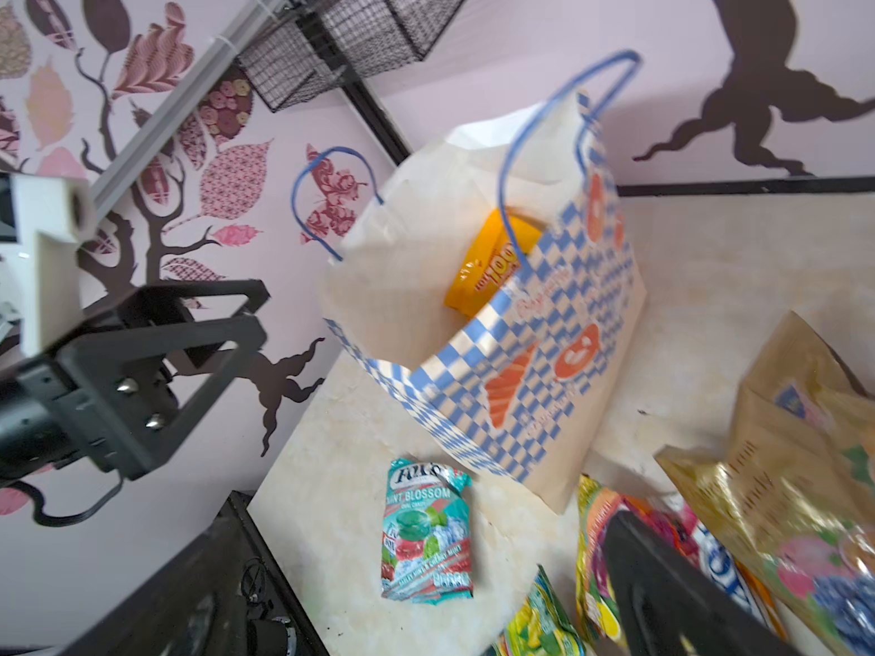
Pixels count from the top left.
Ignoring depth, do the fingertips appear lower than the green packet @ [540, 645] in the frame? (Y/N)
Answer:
N
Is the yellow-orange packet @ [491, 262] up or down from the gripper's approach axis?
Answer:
down
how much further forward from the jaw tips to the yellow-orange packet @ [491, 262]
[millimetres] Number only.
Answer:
370
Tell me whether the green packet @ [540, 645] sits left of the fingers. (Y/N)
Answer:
N
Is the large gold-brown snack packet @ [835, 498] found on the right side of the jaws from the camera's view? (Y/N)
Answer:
Y
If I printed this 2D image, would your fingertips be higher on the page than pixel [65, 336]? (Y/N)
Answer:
N
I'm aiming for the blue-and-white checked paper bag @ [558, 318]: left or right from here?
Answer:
right
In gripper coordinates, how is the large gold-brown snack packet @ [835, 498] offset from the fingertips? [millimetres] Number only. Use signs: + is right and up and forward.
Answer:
[270, -120, 105]
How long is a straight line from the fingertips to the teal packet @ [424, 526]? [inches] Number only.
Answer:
15.3
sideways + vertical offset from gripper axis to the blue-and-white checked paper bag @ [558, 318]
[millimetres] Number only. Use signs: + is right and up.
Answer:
[100, -33]
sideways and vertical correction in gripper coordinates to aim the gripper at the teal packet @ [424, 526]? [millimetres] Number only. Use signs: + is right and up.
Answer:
[6, -312]
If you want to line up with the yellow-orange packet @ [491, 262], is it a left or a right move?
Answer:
right
